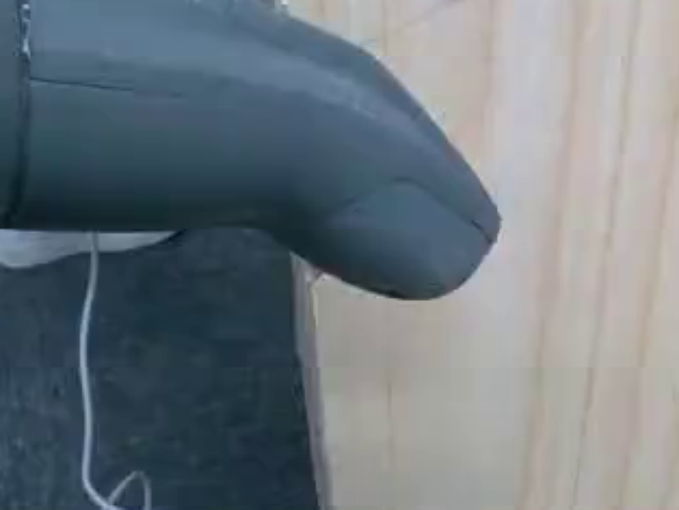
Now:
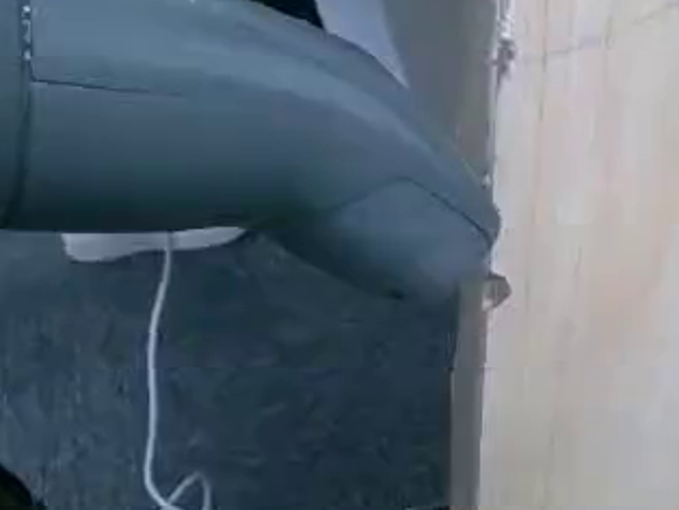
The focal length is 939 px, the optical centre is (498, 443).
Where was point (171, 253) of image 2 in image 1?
[97, 256]
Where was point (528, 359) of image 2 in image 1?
[355, 324]
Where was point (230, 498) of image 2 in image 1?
[170, 495]
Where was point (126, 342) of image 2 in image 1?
[60, 346]
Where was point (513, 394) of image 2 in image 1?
[346, 356]
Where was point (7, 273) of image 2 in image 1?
out of view
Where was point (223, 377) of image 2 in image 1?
[160, 375]
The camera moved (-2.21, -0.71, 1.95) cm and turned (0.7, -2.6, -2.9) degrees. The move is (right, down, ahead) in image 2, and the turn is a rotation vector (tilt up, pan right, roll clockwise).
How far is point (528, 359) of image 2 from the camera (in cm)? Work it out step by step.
Match in image 1: (355, 324)
Lens distortion: small
With the camera's turn undone = (355, 324) rotated by (-0.7, 2.6, 2.9) degrees = (404, 330)
Shift in x = 404 - 528 = -124 px
Pixels from centre = 404 - 498 = -94 px
Depth = (focal length * move right - pixels from centre * move ahead) / shift = (939 * (-2.21) - (-94) * 1.95) / (-124) = (-2075.19 - (-183.3)) / (-124) = -1891.89 / (-124) = 15.3 cm
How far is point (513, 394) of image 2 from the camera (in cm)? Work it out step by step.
Match in image 1: (346, 356)
Lens distortion: small
With the camera's turn undone = (346, 356) rotated by (-0.7, 2.6, 2.9) degrees = (394, 362)
Shift in x = 394 - 513 = -119 px
Pixels from centre = 394 - 498 = -104 px
Depth = (focal length * move right - pixels from centre * move ahead) / shift = (939 * (-2.21) - (-104) * 1.95) / (-119) = (-2075.19 - (-202.8)) / (-119) = -1872.39 / (-119) = 15.7 cm
